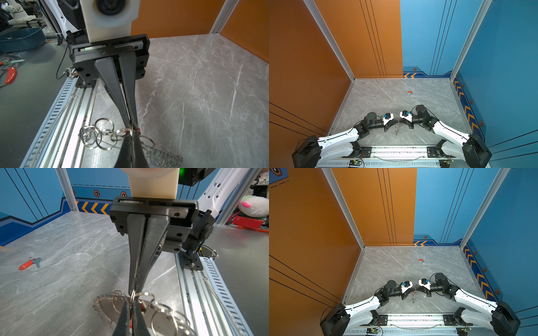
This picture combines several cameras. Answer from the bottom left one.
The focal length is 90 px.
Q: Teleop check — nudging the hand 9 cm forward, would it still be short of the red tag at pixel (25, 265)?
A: yes
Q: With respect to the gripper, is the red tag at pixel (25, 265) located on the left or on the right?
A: left
